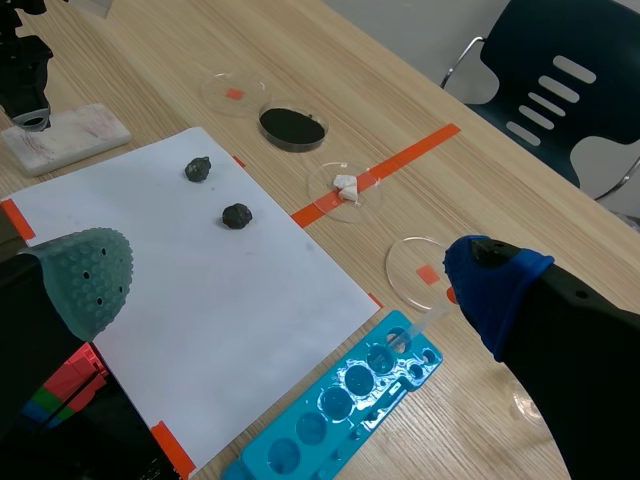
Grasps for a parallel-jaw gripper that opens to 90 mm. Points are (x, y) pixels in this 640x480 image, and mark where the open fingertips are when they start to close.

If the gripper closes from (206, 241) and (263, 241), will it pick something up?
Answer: No

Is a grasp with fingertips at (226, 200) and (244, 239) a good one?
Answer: Yes

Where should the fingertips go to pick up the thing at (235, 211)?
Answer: [[197, 219], [275, 220]]

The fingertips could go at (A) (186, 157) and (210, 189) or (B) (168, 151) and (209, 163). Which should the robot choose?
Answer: A

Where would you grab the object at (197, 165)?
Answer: [[174, 172], [220, 172]]

